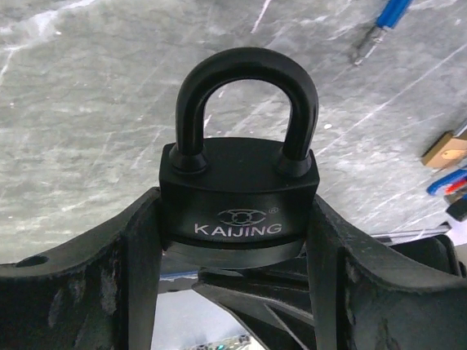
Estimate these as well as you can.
breadth of the black padlock @ [238, 183] (inches) ... 2
nearest pick (the brass padlock @ [460, 141], the black padlock @ [238, 183]) ... black padlock
